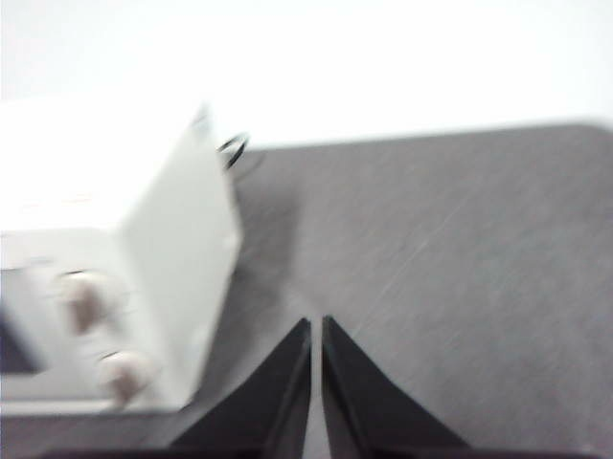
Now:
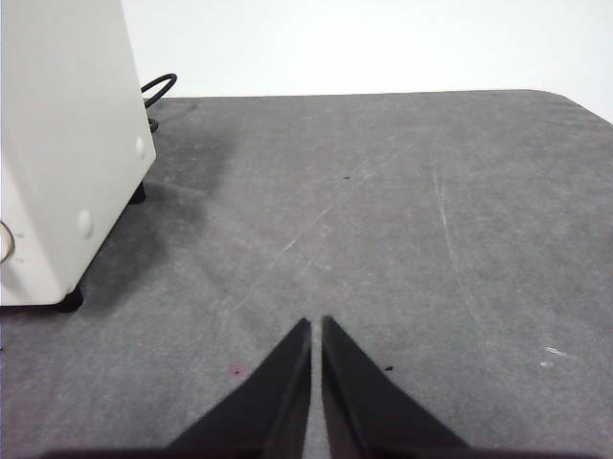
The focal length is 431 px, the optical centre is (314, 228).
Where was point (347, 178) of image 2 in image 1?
[403, 248]
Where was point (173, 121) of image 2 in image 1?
[244, 181]
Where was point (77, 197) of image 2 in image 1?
[194, 319]
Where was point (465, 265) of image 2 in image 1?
[514, 353]
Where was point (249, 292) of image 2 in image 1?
hidden
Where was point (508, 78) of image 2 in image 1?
[560, 114]
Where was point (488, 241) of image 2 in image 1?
[535, 324]
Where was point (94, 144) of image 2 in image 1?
[201, 268]
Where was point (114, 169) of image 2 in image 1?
[213, 276]
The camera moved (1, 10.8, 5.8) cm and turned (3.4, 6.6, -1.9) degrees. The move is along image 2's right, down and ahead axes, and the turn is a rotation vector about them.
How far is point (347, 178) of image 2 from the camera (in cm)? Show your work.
Same point in image 1: (403, 248)
Lens distortion: small
Without the rotation = (403, 248) rotated by (-3.4, -6.6, 1.9) degrees = (351, 275)
Parallax in y = 275 − 178 = 97 px
Pixels from centre = 275 − 228 = 47 px
Depth = (focal length × move down − pixels from centre × move ahead) ÷ parallax = (431 × 10.8 − 47 × 5.8) ÷ 97 = (4654.8 − 272.6) ÷ 97 = 4382.2 ÷ 97 = 45.2 cm
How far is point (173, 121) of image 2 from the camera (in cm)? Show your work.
Same point in image 1: (244, 181)
Lens distortion: small
Without the rotation = (244, 181) rotated by (-3.4, -6.6, 1.9) degrees = (194, 203)
Parallax in y = 203 − 121 = 82 px
Pixels from centre = 203 − 228 = -25 px
Depth = (focal length × move down − pixels from centre × move ahead) ÷ parallax = (431 × 10.8 − (-25) × 5.8) ÷ 82 = (4654.8 − (-145)) ÷ 82 = 4799.8 ÷ 82 = 58.5 cm
